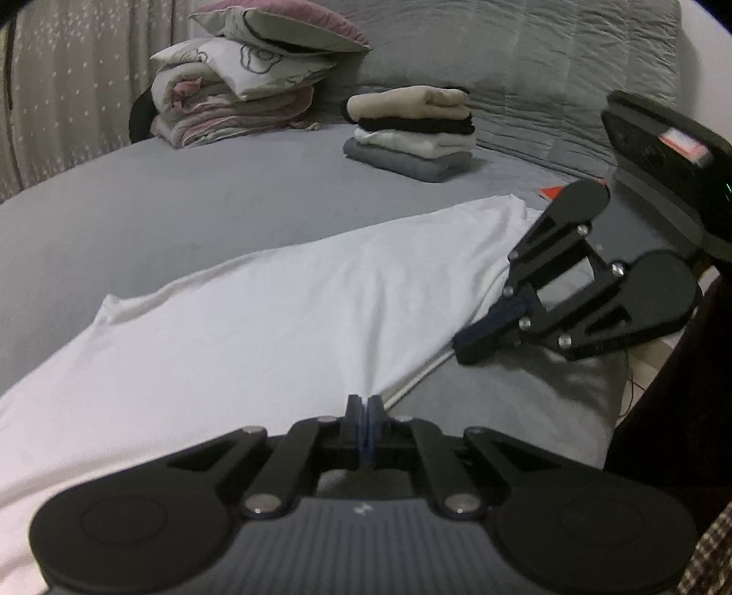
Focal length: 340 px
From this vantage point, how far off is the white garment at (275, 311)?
219 millimetres
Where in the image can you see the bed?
(183, 206)
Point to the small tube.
small tube not found
